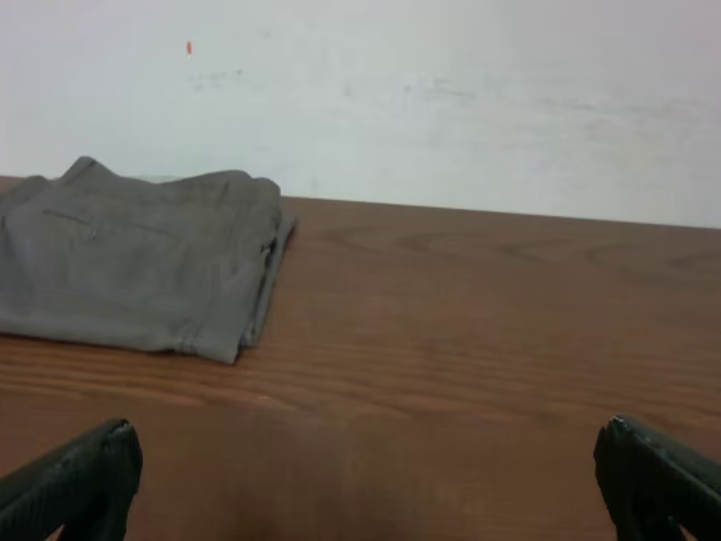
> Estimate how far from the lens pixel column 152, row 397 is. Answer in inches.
12.6 in
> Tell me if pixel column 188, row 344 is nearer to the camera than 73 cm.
Yes
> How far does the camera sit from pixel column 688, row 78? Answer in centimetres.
52.5 cm
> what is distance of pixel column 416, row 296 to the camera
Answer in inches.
17.4 in
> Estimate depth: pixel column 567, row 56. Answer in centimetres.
51.6 cm
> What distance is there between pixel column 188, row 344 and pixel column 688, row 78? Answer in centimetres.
57.8 cm
